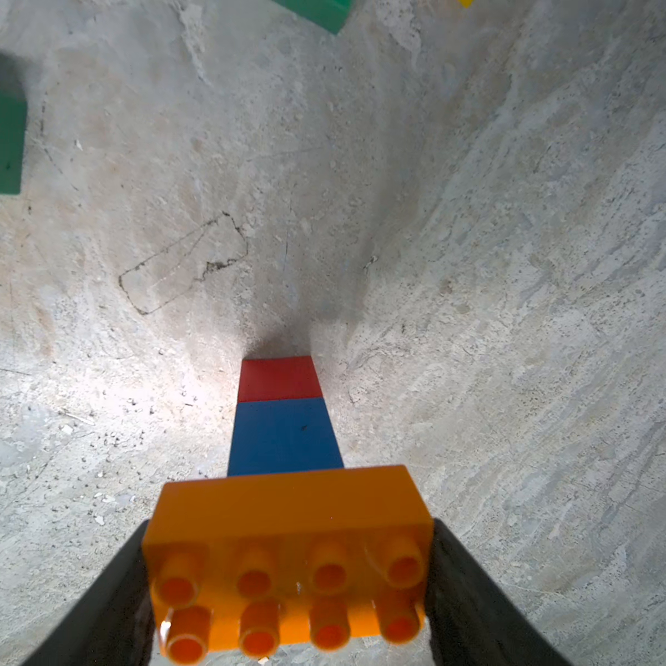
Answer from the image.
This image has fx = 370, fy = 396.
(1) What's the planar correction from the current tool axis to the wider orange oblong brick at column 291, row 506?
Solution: right by 0.1 centimeters, up by 1.6 centimeters
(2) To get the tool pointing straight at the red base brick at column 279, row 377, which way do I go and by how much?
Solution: left by 0.3 centimeters, up by 0.2 centimeters
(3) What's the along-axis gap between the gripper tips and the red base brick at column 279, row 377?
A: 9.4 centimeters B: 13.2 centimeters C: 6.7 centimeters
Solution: C
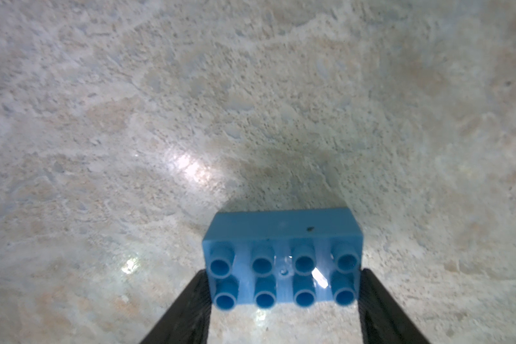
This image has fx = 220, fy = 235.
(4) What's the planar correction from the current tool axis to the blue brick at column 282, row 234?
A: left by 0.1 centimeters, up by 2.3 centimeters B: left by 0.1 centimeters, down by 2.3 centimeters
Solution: A
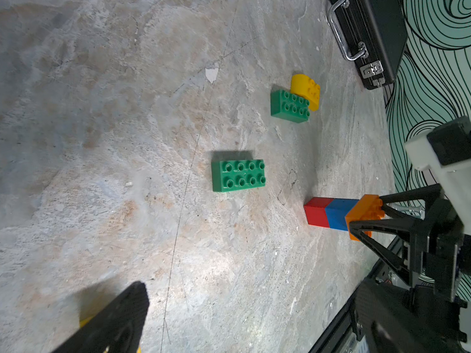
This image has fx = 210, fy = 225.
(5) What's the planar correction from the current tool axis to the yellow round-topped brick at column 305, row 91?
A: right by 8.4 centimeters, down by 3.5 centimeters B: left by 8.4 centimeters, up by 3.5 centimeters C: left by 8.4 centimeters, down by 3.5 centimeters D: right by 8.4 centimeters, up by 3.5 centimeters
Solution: D
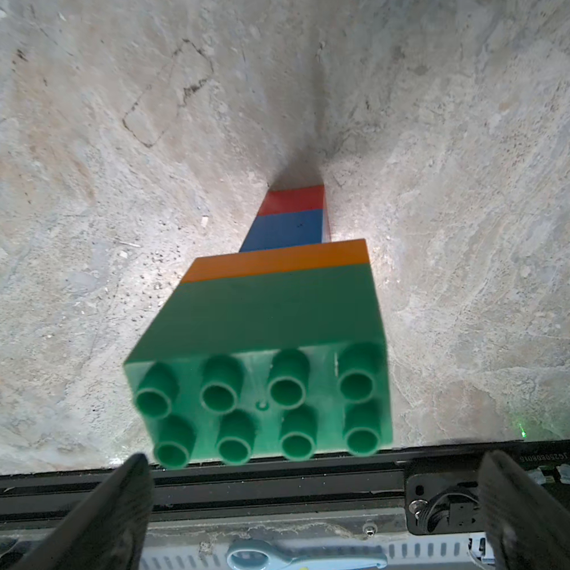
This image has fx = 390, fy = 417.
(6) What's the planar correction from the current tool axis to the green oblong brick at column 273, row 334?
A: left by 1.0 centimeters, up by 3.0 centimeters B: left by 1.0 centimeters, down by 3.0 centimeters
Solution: A
